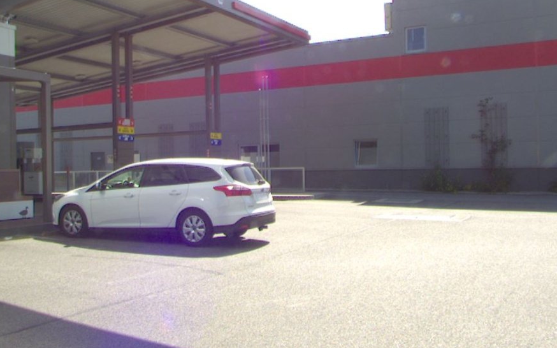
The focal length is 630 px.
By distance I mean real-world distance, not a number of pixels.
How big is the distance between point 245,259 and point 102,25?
1427 cm

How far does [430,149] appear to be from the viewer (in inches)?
1150

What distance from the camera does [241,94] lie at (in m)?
33.4

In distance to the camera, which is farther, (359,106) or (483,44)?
(359,106)

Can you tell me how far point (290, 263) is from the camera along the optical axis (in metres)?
9.26

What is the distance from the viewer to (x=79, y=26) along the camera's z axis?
2092 centimetres

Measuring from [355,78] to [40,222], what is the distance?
811 inches

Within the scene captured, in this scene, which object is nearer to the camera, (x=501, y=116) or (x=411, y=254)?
(x=411, y=254)

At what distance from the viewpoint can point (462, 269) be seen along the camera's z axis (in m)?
9.18

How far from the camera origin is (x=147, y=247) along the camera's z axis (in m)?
10.5

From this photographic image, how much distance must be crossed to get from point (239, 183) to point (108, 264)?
111 inches

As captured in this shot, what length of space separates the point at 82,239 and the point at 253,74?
22676mm

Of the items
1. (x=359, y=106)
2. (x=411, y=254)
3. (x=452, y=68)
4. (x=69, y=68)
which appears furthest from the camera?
(x=359, y=106)

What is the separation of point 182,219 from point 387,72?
20986 mm

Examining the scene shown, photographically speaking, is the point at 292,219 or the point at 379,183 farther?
the point at 379,183

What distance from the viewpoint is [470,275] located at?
8.69 meters

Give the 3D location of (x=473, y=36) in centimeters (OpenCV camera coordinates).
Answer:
(846, -579, 2835)

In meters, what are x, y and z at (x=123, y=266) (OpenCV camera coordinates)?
(-2.19, 1.25, 8.67)

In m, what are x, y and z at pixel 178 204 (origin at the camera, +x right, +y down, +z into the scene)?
(-1.76, 0.51, 10.83)

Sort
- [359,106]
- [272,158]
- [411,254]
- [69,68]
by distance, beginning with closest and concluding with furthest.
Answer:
[411,254] < [69,68] < [359,106] < [272,158]

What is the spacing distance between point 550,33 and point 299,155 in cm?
1220

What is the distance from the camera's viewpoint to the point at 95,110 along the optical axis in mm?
37765

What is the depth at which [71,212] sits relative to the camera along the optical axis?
11685 mm
